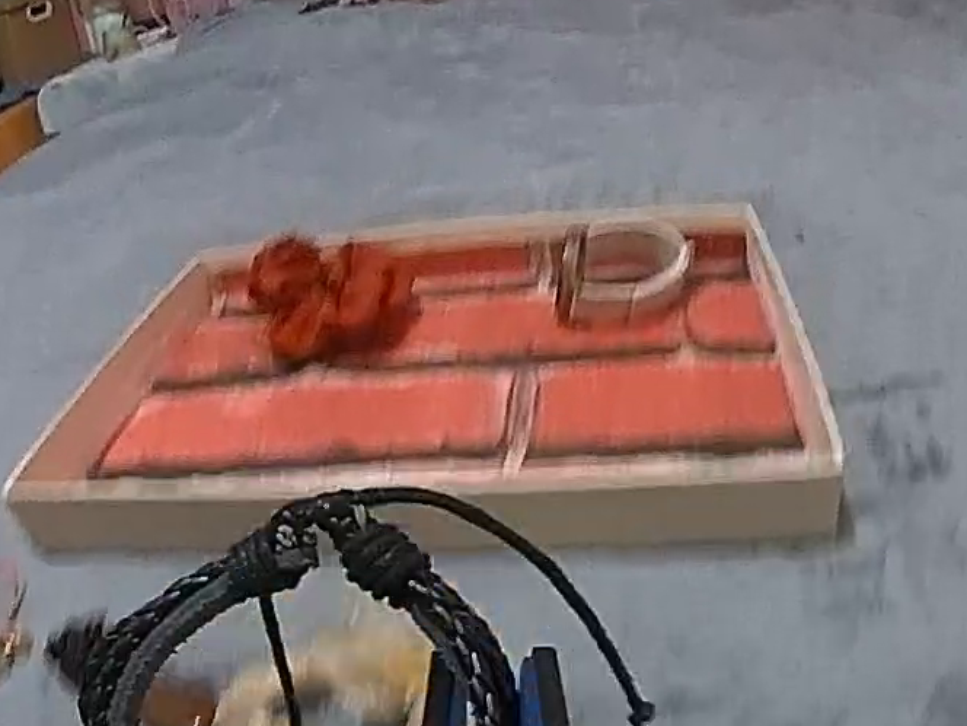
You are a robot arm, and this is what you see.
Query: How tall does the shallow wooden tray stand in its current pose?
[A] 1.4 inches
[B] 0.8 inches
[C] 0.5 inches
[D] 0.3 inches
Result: [A] 1.4 inches
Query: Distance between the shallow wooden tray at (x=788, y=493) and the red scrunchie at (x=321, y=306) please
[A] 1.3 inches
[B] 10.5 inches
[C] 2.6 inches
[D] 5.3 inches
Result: [B] 10.5 inches
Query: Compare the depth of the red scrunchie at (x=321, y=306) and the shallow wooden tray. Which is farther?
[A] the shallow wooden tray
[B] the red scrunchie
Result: [B] the red scrunchie
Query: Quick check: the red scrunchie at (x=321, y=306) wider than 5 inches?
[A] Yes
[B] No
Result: [B] No
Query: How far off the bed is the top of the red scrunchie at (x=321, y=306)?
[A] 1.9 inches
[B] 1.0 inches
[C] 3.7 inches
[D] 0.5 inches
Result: [A] 1.9 inches
